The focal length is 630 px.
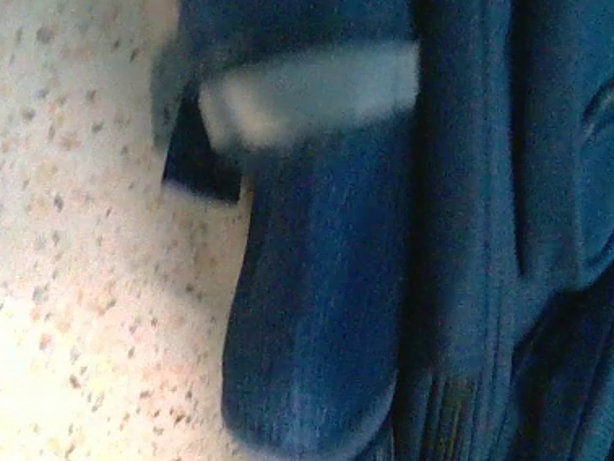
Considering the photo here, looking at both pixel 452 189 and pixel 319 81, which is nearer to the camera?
pixel 319 81

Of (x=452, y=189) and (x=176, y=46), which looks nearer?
(x=452, y=189)

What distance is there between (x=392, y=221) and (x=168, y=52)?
2.81 inches

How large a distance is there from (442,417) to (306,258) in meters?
0.065

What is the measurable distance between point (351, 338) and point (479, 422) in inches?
2.20

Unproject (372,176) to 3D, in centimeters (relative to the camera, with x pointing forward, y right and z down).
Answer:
(11.4, 1.1, -0.9)

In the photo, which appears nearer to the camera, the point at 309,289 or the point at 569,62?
the point at 309,289

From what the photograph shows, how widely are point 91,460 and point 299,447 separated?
7.1 cm

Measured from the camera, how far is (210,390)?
0.183 metres

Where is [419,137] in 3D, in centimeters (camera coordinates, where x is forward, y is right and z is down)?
(12.4, 2.1, -1.8)

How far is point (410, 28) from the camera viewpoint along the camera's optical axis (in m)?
0.114

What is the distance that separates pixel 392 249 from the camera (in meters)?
0.123

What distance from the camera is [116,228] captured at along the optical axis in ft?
0.486

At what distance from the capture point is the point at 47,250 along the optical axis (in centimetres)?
13.5

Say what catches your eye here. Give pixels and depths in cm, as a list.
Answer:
- backpack (525, 133): 13.8 cm

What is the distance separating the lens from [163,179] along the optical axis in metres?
0.157

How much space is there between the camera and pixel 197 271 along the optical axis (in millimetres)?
172

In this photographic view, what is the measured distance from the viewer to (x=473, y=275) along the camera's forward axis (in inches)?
5.14
